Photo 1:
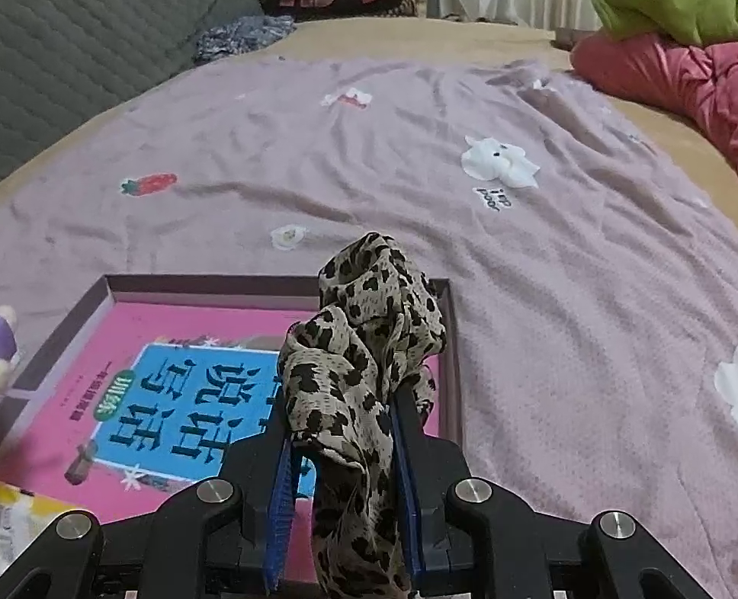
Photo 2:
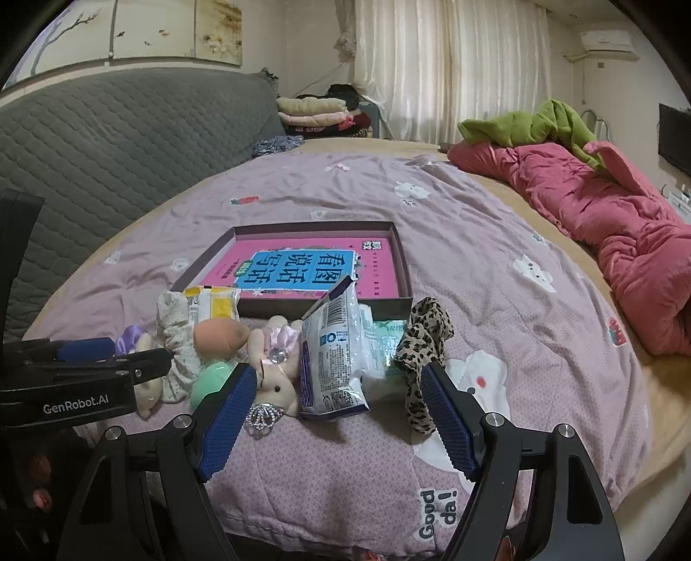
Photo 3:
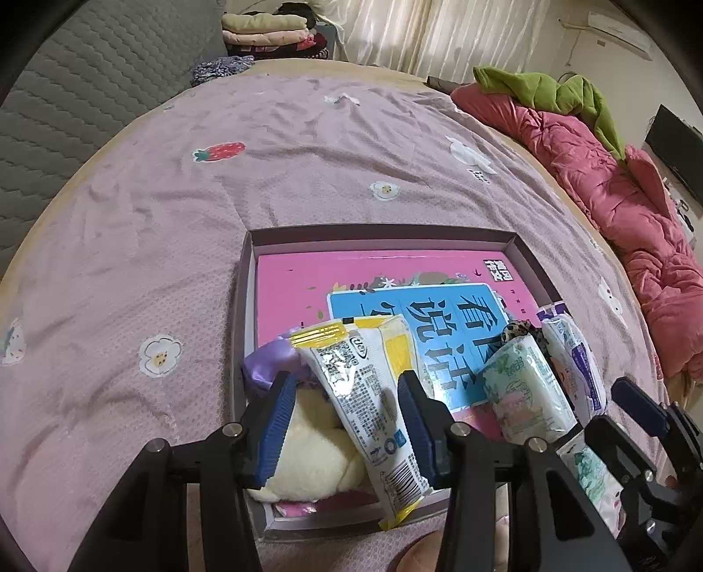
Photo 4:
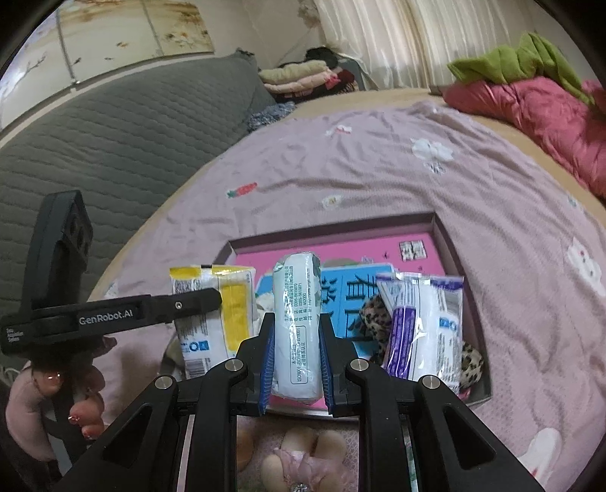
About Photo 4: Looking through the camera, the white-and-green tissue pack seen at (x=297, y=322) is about 107mm away.
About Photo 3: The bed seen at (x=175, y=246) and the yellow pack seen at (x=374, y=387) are 224mm apart.
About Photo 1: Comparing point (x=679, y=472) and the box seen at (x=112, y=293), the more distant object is the box seen at (x=112, y=293).
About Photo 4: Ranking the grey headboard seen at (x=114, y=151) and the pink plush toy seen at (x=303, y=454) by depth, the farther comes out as the grey headboard.
